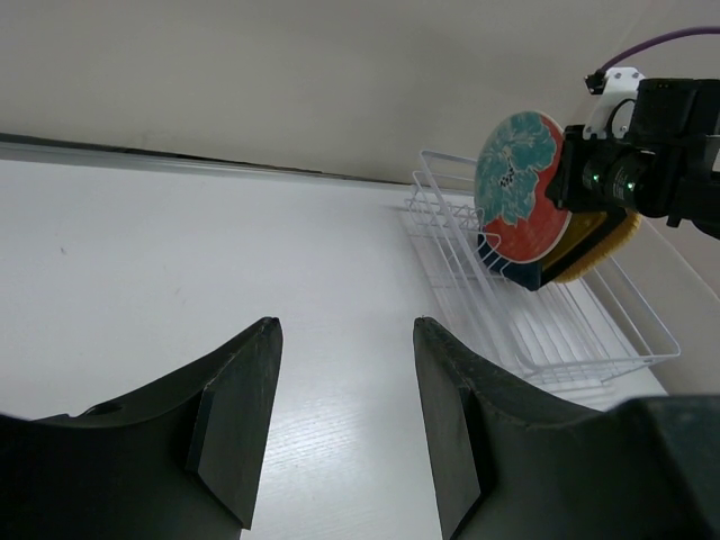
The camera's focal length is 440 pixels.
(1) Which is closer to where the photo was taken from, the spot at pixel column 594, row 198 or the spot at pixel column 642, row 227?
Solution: the spot at pixel column 594, row 198
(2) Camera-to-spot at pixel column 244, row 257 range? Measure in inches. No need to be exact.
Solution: roughly 23 inches
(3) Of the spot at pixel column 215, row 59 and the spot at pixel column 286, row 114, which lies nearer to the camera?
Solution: the spot at pixel column 215, row 59
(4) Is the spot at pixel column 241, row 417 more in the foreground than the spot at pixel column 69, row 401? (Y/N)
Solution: Y
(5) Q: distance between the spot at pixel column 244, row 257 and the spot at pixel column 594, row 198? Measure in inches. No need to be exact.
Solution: roughly 17 inches
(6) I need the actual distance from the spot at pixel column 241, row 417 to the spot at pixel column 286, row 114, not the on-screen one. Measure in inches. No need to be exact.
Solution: roughly 26 inches
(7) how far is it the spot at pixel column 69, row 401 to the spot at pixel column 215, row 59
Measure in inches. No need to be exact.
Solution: roughly 18 inches
